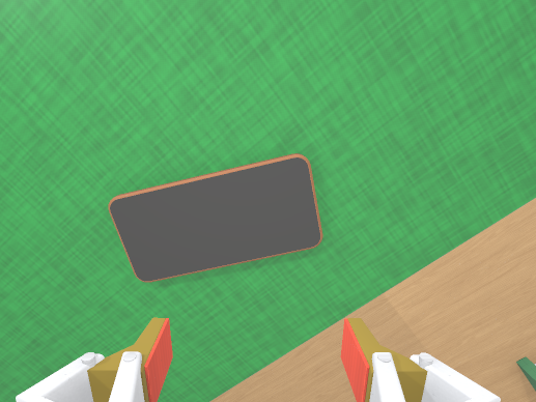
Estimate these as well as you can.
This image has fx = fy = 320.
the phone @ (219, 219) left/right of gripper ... Left.
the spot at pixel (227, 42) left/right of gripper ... Left.
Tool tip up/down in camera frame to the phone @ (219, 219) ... Up.
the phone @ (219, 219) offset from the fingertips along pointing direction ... 10.3 centimeters.
